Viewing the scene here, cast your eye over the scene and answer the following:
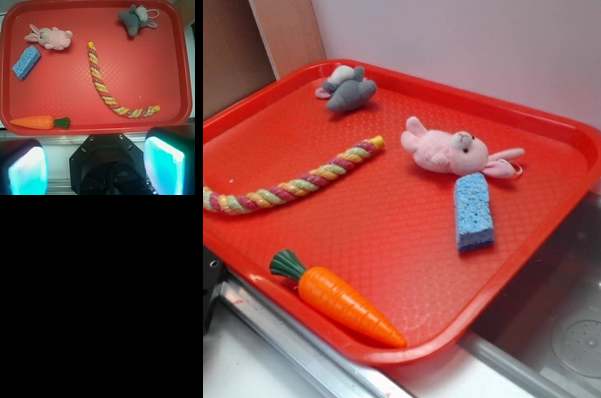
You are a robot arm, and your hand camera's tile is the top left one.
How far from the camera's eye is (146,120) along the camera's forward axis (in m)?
0.275

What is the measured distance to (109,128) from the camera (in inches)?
10.13

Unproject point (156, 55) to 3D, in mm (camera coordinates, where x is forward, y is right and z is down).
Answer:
(288, 130, -91)

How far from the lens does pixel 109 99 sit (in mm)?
269

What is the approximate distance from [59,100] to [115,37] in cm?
18.1

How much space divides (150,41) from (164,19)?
6.5 centimetres

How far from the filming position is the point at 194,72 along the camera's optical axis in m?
0.293

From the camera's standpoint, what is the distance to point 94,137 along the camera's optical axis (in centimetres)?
24.8

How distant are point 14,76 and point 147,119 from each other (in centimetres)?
29.7

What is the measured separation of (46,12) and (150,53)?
250 mm

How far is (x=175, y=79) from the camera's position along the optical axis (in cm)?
28.4

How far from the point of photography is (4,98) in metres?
0.266

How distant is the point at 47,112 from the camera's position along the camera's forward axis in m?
0.274

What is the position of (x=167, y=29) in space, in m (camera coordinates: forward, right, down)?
(0.292, 0.157, -0.154)

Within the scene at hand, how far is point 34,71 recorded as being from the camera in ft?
0.921

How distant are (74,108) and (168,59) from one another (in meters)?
0.230

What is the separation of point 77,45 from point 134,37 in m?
0.127

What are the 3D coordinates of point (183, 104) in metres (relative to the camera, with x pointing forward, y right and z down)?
(0.273, 0.179, 0.015)
